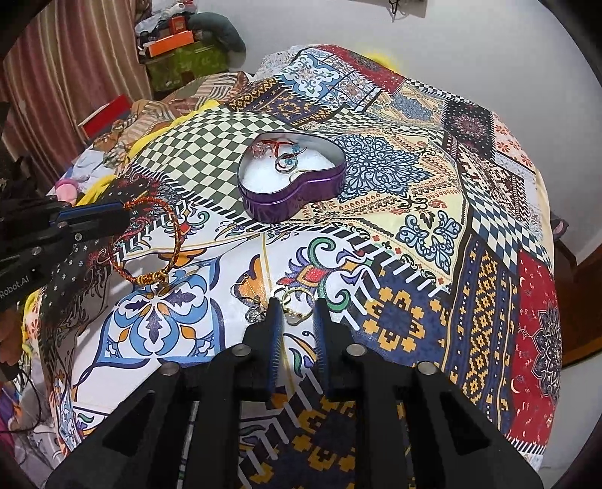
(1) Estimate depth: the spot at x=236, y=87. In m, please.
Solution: 0.767 metres
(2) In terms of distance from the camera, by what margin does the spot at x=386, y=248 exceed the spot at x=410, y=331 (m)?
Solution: 0.030 metres
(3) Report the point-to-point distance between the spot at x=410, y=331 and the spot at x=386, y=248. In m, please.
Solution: 0.057 metres
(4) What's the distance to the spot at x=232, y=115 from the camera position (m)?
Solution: 0.310 metres
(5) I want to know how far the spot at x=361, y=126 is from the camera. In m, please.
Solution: 0.342 metres
